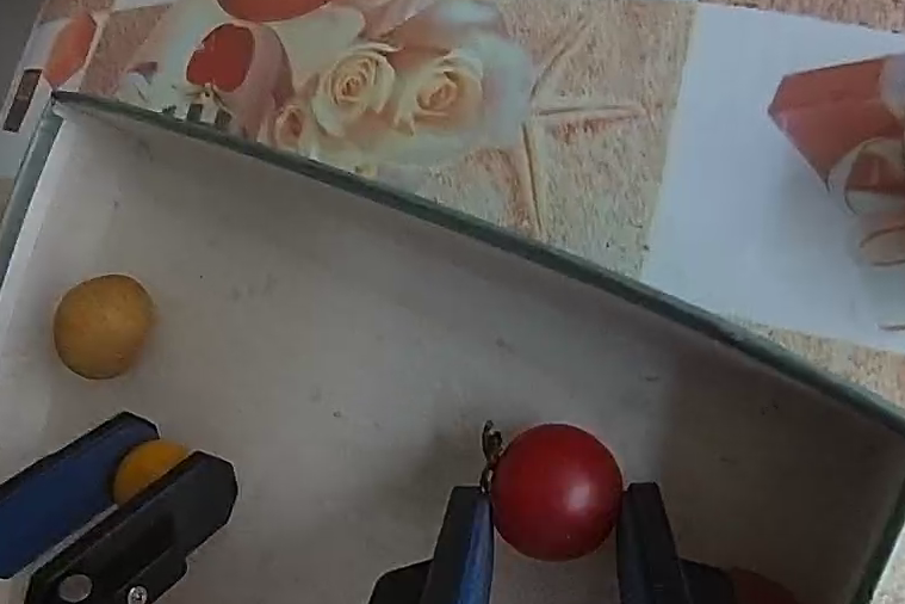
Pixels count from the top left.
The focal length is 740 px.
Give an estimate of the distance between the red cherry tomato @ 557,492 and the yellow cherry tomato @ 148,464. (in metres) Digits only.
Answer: 0.095
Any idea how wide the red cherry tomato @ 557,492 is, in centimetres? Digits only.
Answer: 2.2
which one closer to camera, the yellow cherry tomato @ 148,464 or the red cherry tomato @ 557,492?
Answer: red cherry tomato
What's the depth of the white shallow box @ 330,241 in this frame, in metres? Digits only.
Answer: 0.154
